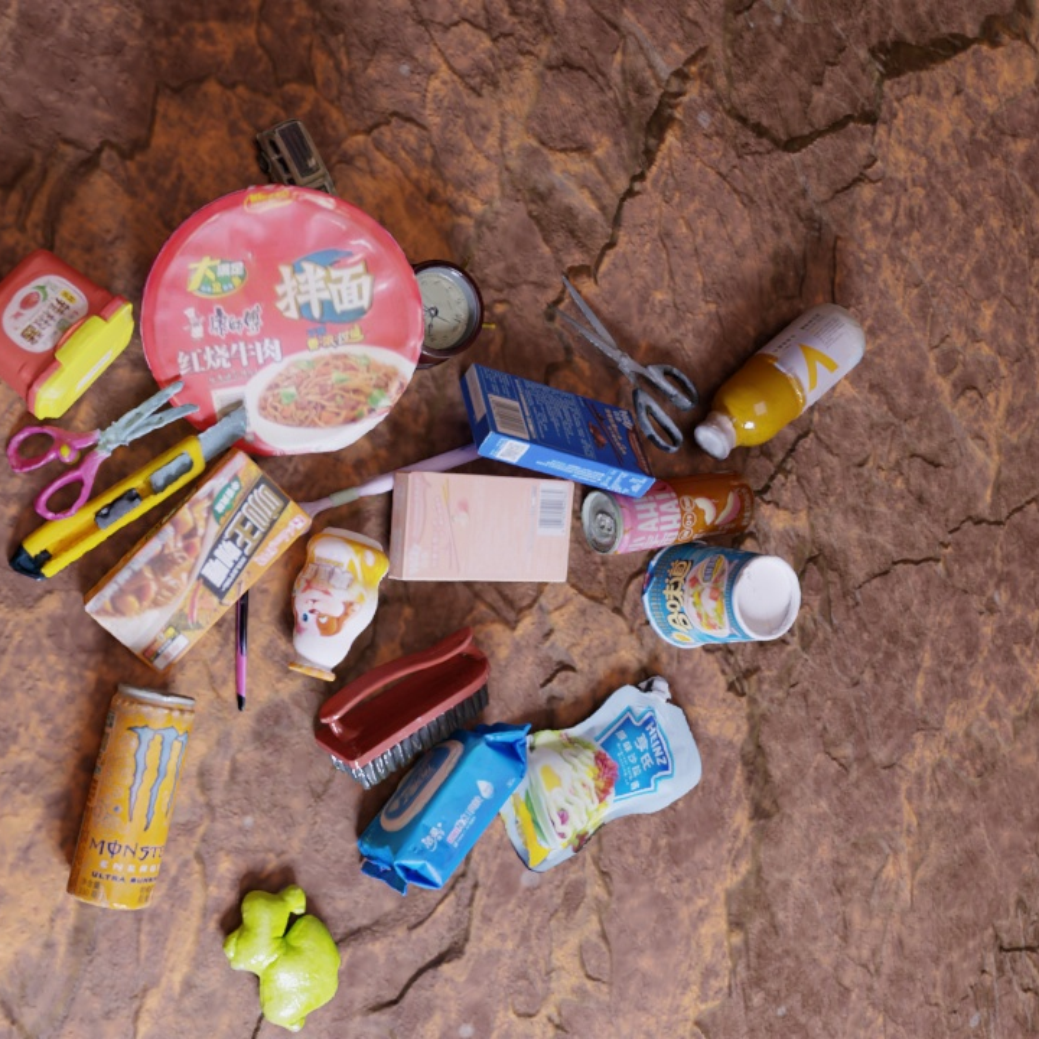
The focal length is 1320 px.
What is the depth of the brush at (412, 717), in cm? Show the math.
Opposite edges: (329, 756), (482, 652)
True size parallel to the image plane ≈ 14.1 cm
Apparent size = √((482 - 329)² + (756 - 652)²) = 185 px
Depth = focal length × true size / apparent size = 1320 × 14.1 / 185 = 100.6 cm
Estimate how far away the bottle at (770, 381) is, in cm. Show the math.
Opposite edges: (703, 449), (855, 317)
True size parallel to the image plane ≈ 17.9 cm
Apparent size = √((855 - 703)² + (449 - 317)²) = 201 px
Depth = focal length × true size / apparent size = 1320 × 17.9 / 201 = 117.6 cm
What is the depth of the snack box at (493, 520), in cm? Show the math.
Opposite edges: (391, 524), (570, 533)
True size parallel to the image plane ≈ 14.2 cm
Apparent size = √((570 - 391)² + (533 - 524)²) = 179 px
Depth = focal length × true size / apparent size = 1320 × 14.2 / 179 = 104.7 cm
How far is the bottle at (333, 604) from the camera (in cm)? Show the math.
Opposite edges: (356, 533), (309, 676)
True size parallel to the image plane ≈ 11.1 cm
Apparent size = √((356 - 309)² + (676 - 533)²) = 151 px
Depth = focal length × true size / apparent size = 1320 × 11.1 / 151 = 97.0 cm
